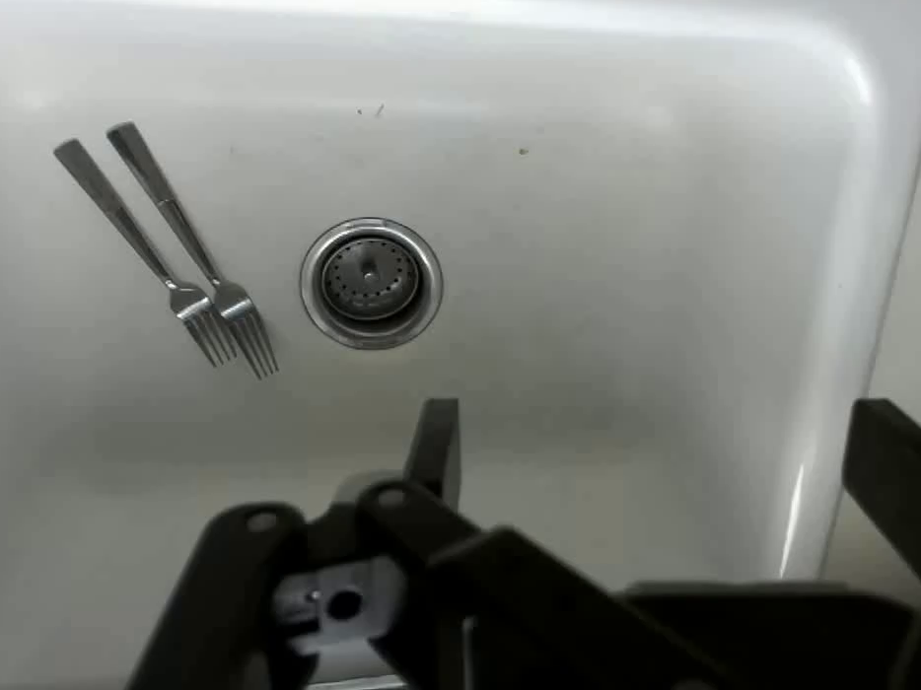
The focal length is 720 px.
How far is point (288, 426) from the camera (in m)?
0.619
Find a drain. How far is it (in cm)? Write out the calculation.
Location: (369, 282)
Endpoints: (300, 283), (441, 283)
Size in the image = 441 - 300 = 141 px
Physical size ~ 11.3 cm
Depth = focal length * physical size / size in the image = 720 * 11.3 / 141 = 57.7 cm
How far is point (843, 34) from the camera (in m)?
0.436
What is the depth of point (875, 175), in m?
0.442
